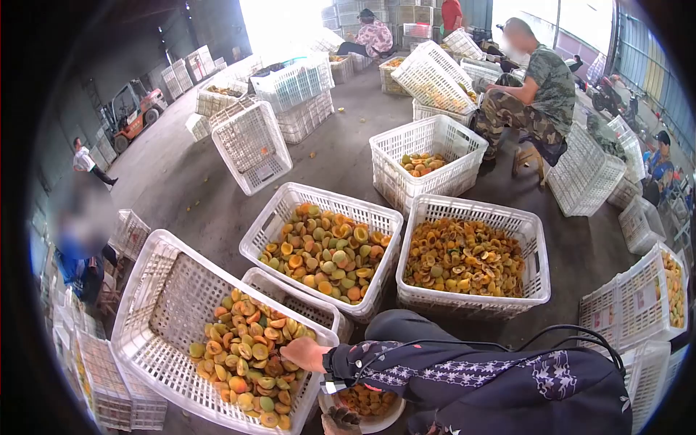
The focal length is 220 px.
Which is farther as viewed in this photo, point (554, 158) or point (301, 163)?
point (301, 163)

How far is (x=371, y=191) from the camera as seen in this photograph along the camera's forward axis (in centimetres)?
118.7

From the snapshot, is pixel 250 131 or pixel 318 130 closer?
pixel 250 131

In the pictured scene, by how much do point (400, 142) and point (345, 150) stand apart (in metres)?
0.43

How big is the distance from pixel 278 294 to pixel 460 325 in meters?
0.75

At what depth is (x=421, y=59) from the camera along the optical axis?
1.00 meters

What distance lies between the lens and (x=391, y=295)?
82.9 centimetres

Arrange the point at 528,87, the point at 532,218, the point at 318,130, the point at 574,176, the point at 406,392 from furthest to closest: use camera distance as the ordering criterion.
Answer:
1. the point at 318,130
2. the point at 574,176
3. the point at 528,87
4. the point at 532,218
5. the point at 406,392

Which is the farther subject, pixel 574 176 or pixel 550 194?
pixel 550 194

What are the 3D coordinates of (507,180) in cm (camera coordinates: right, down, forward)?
(89.5, -28.7, 121.5)

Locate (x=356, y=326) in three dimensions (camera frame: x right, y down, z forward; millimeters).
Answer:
(-48, 393, 798)

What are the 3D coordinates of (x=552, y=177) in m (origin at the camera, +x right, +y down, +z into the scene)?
(1.213, -0.313, 1.077)

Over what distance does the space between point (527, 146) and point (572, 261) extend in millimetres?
914

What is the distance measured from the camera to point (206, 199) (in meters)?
1.31

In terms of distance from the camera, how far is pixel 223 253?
1.03 meters

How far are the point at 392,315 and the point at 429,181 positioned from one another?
1.909ft

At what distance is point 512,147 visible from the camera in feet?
4.25

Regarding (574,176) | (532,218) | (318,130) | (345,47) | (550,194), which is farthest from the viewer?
(345,47)

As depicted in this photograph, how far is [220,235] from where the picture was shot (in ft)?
3.54

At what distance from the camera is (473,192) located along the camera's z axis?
120.6 cm

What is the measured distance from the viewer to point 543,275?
56.3 cm

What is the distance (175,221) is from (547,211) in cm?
256.2

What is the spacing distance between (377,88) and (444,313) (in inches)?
84.26
